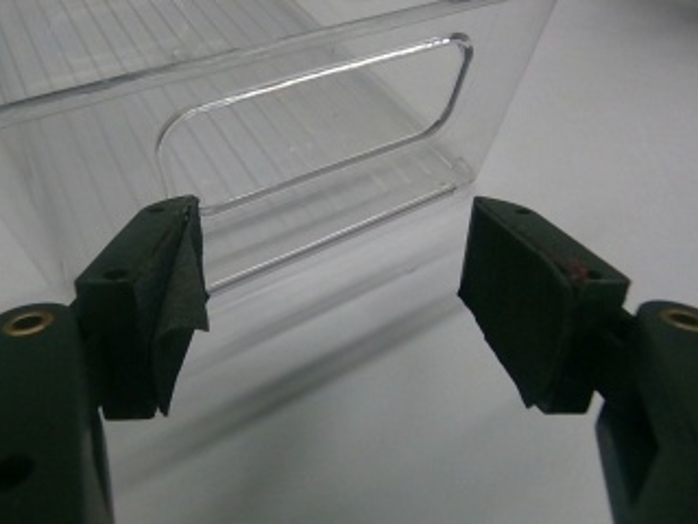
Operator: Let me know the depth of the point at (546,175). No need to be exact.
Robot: 20 centimeters
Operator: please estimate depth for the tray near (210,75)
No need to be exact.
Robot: 9 centimeters
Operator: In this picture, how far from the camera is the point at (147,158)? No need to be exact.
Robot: 10 centimeters
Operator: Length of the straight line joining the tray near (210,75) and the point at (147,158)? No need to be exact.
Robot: 2 centimeters
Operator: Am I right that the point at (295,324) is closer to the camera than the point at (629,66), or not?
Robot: Yes
